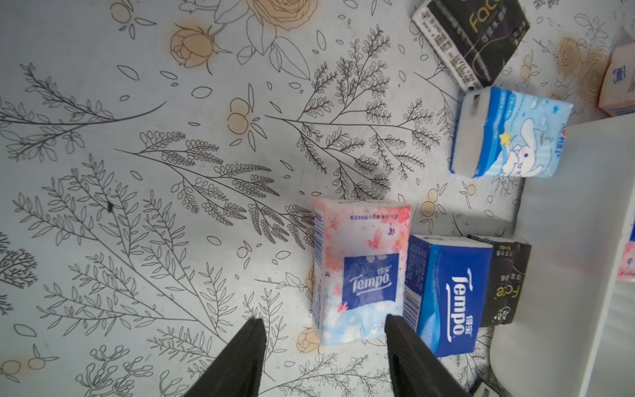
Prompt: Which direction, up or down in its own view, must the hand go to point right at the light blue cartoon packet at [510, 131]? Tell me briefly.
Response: Direction: up.

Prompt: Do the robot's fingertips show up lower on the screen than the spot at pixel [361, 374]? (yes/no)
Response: No.

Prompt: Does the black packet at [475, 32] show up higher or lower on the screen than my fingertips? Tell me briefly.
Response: The black packet at [475, 32] is higher in the camera image.

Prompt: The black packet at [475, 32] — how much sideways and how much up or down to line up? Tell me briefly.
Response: Go 3.5 in right and 4.4 in up.

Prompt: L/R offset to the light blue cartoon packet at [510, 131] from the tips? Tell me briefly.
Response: It's 4.7 in right.

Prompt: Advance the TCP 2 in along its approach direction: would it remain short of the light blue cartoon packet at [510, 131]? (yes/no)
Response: Yes.

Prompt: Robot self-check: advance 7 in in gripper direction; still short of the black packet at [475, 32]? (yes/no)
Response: No.

